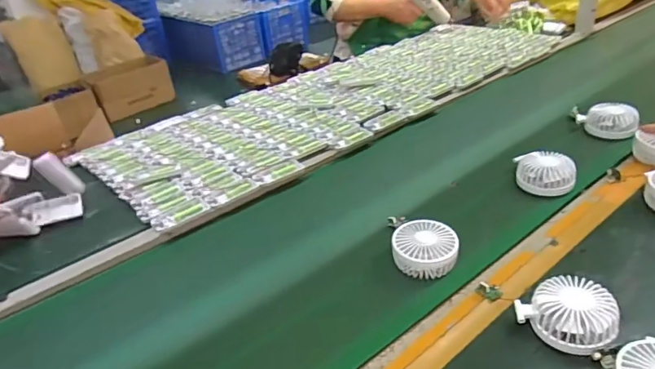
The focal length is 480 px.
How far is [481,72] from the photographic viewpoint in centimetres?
125.2

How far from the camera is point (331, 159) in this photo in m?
0.939

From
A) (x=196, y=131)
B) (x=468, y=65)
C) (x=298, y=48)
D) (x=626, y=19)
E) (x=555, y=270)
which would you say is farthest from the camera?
(x=298, y=48)

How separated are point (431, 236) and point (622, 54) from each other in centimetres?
119.2

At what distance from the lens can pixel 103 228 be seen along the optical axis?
0.809m

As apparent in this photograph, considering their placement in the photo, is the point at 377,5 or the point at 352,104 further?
the point at 377,5

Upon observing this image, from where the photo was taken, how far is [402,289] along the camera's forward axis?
2.125ft

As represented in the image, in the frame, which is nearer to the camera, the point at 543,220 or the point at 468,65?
the point at 543,220

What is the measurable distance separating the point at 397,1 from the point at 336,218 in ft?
3.379

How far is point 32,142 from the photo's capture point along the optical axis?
1.310 m

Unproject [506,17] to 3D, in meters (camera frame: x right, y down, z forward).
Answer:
(0.591, -0.550, 1.572)

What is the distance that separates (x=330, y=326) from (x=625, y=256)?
397 millimetres

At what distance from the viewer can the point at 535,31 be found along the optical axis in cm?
149.6

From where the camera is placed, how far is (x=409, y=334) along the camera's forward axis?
1.859 feet

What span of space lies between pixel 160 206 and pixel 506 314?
589mm

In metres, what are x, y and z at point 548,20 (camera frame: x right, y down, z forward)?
(0.732, -0.543, 1.574)

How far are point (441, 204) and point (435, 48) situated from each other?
816 millimetres

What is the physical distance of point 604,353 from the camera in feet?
1.679

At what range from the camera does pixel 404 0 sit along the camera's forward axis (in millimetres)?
1535

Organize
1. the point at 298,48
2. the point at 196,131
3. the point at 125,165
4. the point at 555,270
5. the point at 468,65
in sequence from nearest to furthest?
the point at 555,270 → the point at 125,165 → the point at 196,131 → the point at 468,65 → the point at 298,48

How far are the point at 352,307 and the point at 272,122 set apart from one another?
1.874 feet

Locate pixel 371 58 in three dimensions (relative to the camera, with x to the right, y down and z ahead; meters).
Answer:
(0.134, -0.379, 1.434)

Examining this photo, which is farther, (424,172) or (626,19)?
(626,19)
